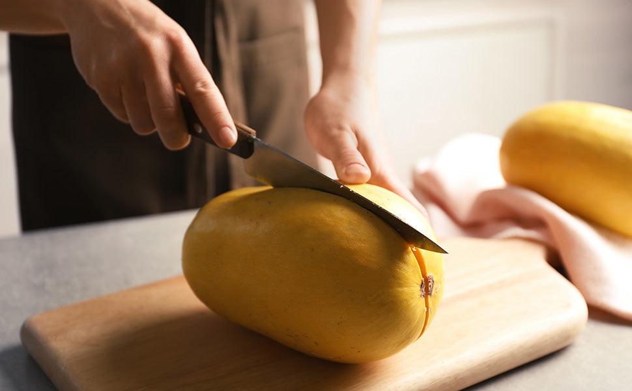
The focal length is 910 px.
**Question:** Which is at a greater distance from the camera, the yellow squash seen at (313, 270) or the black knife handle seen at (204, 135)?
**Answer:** the black knife handle

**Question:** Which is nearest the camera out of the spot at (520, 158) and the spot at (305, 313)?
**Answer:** the spot at (305, 313)

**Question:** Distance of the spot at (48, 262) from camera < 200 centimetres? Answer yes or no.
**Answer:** yes

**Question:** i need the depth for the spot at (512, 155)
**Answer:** around 89.5 centimetres

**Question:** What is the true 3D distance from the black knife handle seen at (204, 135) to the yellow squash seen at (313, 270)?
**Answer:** around 17.0 centimetres

